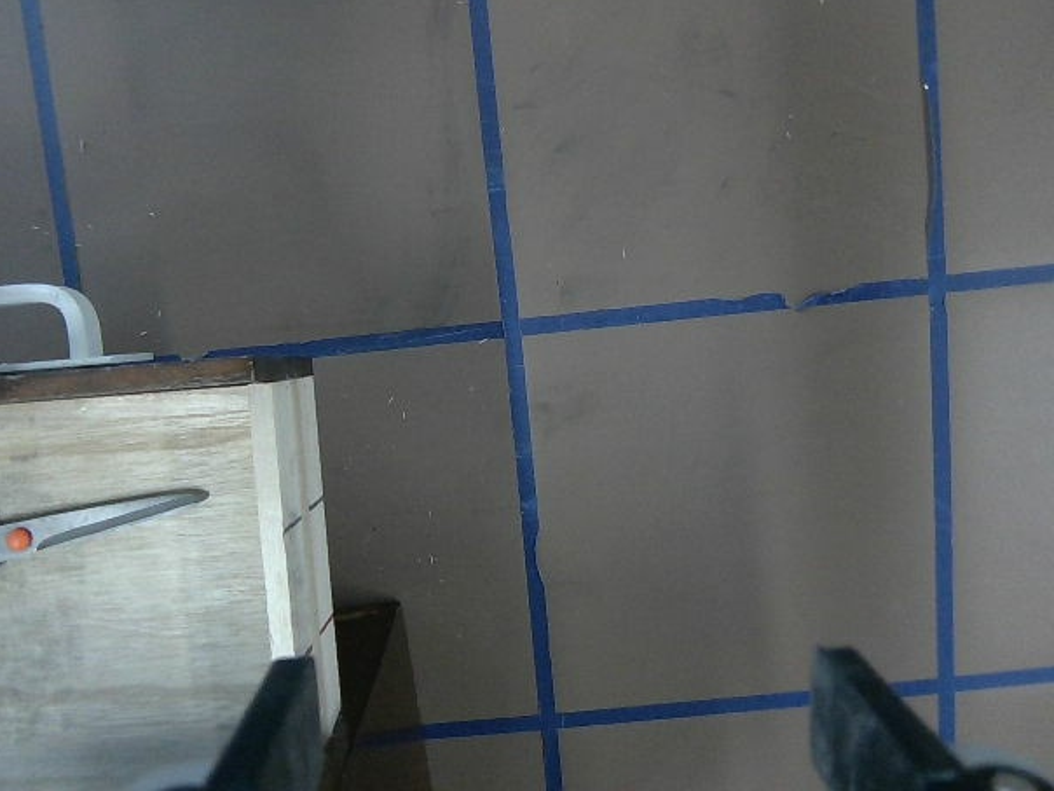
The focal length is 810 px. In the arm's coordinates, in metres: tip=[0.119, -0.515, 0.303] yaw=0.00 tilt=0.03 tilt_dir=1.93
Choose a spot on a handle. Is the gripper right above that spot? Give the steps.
Handle: pixel (82, 323)
Going straight down, the gripper lands at: (531, 436)
Error right in the image ≈ -0.175 m
Error up in the image ≈ 0.069 m
Image right, in the arm's axes = (cos(yaw), sin(yaw)) = (cos(0.00), sin(0.00)) = (1.000, 0.000)
Image up, in the arm's axes = (-sin(yaw), cos(yaw)) = (0.000, 1.000)
Move = error right · image right + error up · image up = -0.175 · (1.000, 0.000) + 0.069 · (0.000, 1.000) = (-0.175, 0.069) m
Goal = tip + move = (0.119, -0.515) + (-0.175, 0.069) = (-0.056, -0.446) m
Length of the move = √((-0.175)² + 0.069²) = 0.188 m
Lined up (within 0.02 m)? 0.188 ≥ 0.02, so no
